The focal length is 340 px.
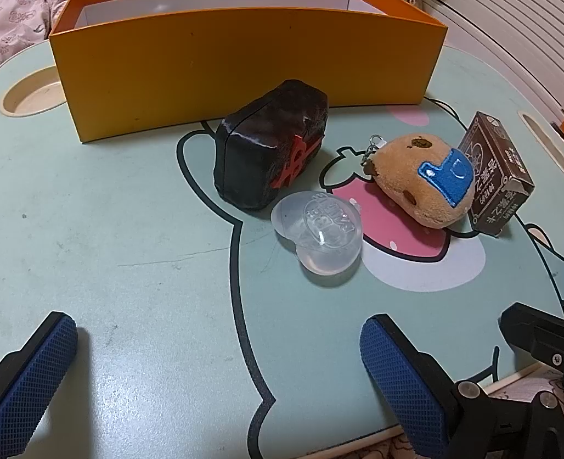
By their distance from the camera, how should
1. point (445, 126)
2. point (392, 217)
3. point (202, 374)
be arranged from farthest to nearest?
point (445, 126)
point (392, 217)
point (202, 374)

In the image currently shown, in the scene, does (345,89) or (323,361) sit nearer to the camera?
(323,361)

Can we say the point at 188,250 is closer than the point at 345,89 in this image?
Yes

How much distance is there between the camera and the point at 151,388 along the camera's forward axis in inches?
3.79

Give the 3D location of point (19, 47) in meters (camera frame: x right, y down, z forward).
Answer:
(-0.372, -0.274, 0.329)

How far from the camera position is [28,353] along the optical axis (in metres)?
0.070

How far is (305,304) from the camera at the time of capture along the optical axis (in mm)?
125

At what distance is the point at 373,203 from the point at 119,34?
0.143 meters

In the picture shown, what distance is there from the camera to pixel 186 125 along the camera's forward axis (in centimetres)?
17.7

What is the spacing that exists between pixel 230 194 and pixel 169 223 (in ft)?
0.095

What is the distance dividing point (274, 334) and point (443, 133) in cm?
18.7

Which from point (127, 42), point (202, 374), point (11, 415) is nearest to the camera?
point (11, 415)

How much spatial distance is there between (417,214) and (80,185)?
15.7 cm

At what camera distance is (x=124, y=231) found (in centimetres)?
13.0

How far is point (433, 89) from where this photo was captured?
259 mm

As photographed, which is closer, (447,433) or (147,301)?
(447,433)

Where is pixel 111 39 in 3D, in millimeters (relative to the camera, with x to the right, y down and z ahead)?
(-73, -86, 119)

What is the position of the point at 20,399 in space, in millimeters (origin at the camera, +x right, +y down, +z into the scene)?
(-63, 44, 57)

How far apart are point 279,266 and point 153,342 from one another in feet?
0.184

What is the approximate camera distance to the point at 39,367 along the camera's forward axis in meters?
0.070

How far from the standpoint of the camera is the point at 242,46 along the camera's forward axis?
0.149 meters

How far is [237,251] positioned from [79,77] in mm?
112

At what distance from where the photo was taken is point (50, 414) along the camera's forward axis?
0.082 m
